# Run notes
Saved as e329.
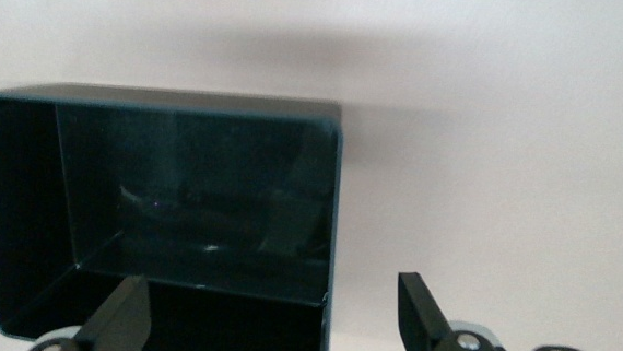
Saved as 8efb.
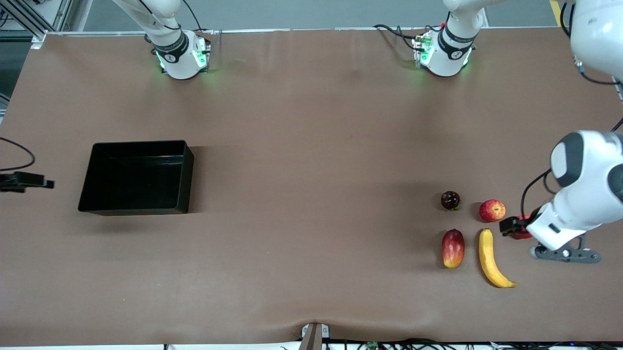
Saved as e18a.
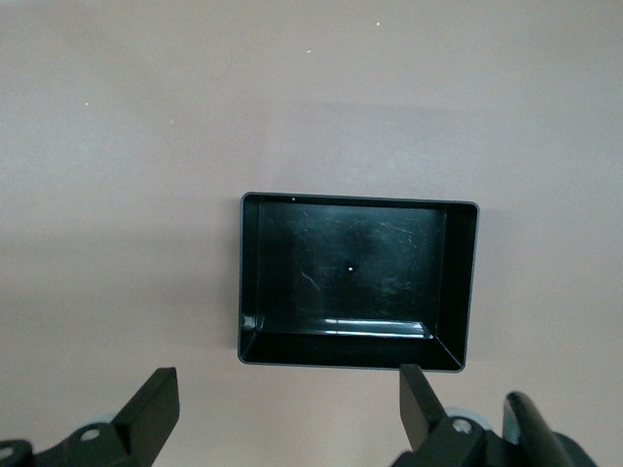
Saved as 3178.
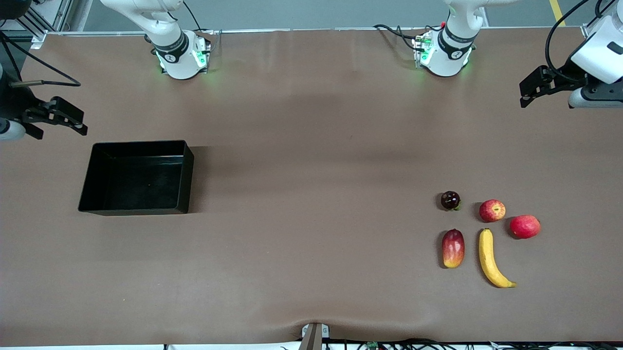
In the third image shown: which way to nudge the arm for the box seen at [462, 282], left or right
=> Relative to my fingers, the box seen at [462, 282] is on my right.
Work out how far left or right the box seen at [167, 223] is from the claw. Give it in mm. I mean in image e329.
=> For the fingers to line up with the box seen at [167, 223], the hand should shift 135 mm left.
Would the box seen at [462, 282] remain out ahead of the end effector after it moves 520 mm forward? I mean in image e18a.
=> no
